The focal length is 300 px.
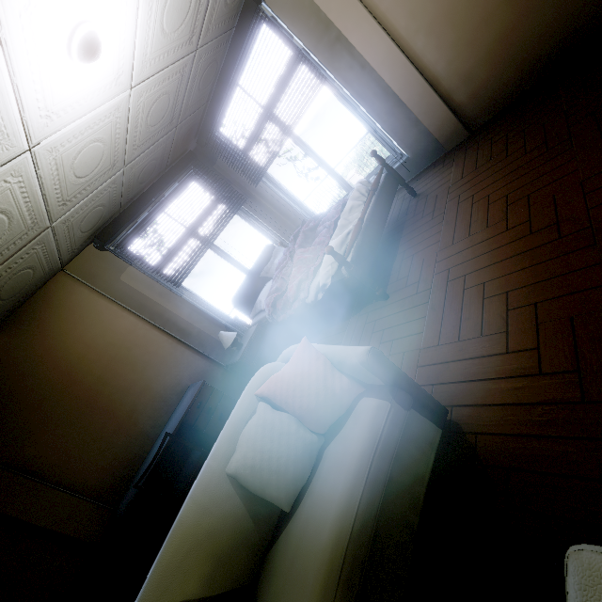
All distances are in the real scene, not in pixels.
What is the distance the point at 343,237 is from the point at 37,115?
2.40m

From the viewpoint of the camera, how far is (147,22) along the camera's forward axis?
2158mm

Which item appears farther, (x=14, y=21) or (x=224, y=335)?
(x=224, y=335)

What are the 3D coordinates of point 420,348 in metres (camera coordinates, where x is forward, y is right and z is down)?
(2.11, 0.84, 0.33)

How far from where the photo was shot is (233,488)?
1488 millimetres

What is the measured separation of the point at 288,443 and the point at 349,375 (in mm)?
465

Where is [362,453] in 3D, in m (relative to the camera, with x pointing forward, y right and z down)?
(1.33, 0.27, 0.67)

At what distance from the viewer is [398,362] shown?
2207 millimetres

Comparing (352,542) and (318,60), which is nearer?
(352,542)

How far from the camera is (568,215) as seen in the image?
69.9 inches

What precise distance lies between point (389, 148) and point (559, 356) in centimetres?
349

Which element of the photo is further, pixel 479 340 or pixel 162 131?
pixel 162 131

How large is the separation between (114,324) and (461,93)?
478 centimetres

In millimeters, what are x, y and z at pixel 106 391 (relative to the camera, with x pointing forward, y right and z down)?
(3449, -2226, 1040)

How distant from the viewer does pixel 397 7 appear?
2928mm

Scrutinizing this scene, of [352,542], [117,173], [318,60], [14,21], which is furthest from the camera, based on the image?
[318,60]

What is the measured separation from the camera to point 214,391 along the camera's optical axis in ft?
11.3

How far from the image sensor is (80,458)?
316 cm

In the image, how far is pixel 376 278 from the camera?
10.7 ft

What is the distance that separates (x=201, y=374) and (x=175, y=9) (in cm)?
370

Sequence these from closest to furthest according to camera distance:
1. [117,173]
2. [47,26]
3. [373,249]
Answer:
[47,26]
[373,249]
[117,173]

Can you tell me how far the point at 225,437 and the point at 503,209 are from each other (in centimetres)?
249

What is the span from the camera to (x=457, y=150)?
3.54 m
